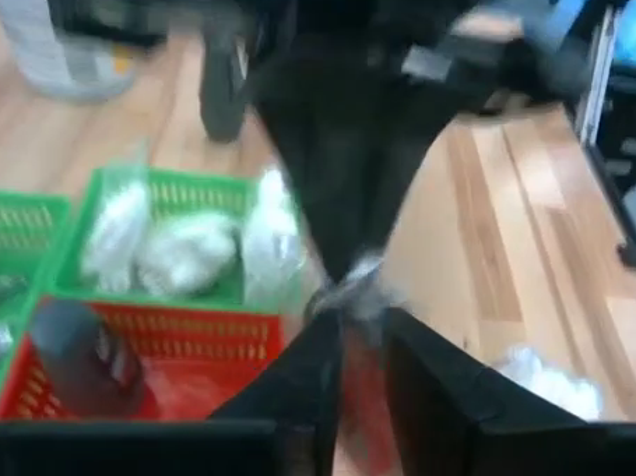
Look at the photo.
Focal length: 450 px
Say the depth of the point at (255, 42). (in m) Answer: That's 0.134 metres.
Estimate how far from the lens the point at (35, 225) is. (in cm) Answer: That's 32.2 centimetres.
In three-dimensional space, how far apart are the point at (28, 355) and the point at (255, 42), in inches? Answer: Approximately 8.5 inches.
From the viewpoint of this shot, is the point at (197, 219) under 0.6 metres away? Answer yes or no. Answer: Yes.
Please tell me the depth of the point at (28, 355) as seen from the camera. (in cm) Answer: The point at (28, 355) sits about 24.6 centimetres away.
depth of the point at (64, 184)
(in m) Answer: Roughly 0.388 metres.
